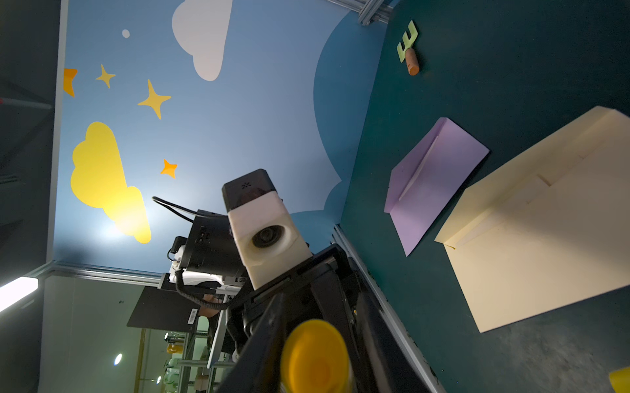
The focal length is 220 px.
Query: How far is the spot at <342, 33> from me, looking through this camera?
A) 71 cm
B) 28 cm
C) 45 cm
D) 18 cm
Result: A) 71 cm
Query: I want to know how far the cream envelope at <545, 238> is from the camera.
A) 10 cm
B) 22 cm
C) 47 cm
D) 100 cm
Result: B) 22 cm
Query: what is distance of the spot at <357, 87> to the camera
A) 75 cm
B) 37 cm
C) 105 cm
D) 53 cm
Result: A) 75 cm
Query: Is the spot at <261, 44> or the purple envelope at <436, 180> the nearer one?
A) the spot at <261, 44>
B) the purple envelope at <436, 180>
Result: B) the purple envelope at <436, 180>
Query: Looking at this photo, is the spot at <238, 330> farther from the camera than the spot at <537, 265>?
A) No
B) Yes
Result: A) No
